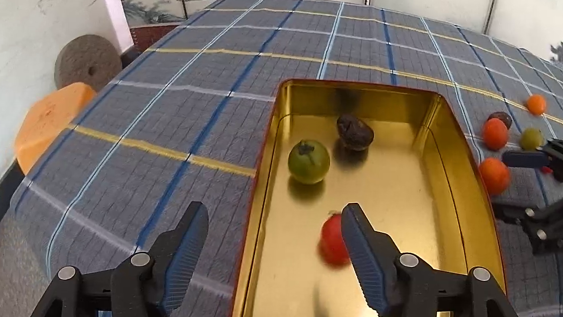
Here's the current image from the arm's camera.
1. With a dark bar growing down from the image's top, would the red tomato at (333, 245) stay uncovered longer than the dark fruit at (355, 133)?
yes
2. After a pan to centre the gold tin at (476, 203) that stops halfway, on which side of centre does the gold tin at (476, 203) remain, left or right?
right
